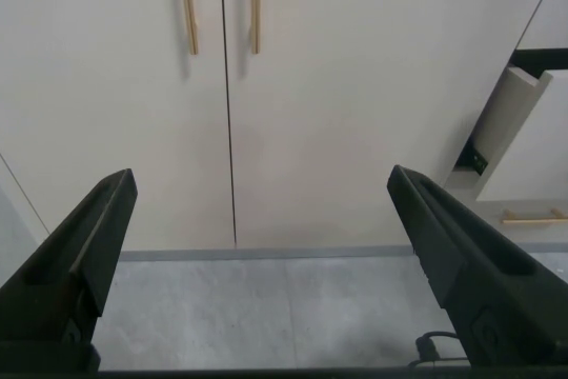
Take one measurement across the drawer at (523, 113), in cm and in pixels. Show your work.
Actual size ≈ 24.6 cm
Opposite edges: (523, 53), (523, 199)
Apparent size = 199 − 53 = 146 px
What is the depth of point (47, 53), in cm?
52.3
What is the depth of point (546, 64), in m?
0.514
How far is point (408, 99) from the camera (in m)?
0.546
